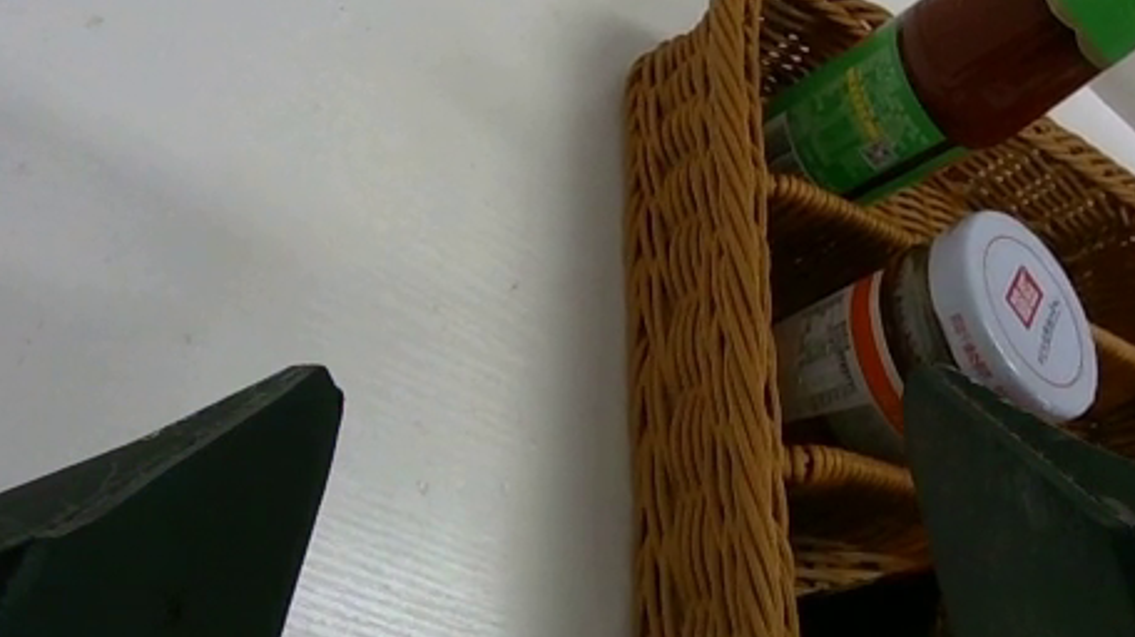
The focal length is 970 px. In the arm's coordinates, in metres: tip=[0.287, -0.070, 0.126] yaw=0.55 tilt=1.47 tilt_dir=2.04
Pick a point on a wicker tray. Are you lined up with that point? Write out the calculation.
Wicker tray: pixel (750, 521)
Spot straight below the gripper: (324, 556)
Offset right in the picture ≈ 0.079 m
Offset up in the picture ≈ 0.008 m
Picture right, in the arm's axes = (cos(yaw), sin(yaw)) = (cos(0.55), sin(0.55)) = (0.853, 0.523)
Picture up, in the arm's axes = (-sin(yaw), cos(yaw)) = (-0.523, 0.853)
Move = offset right × picture right + offset up × picture up = 0.079 × (0.853, 0.523) + 0.008 × (-0.523, 0.853) = (0.063, 0.048) m
Target = tip + move = (0.287, -0.070) + (0.063, 0.048) = (0.350, -0.022) m
Length of the move = √(0.063² + 0.048²) = 0.079 m
Lined up (within 0.02 m)? 0.079 ≥ 0.02, so no
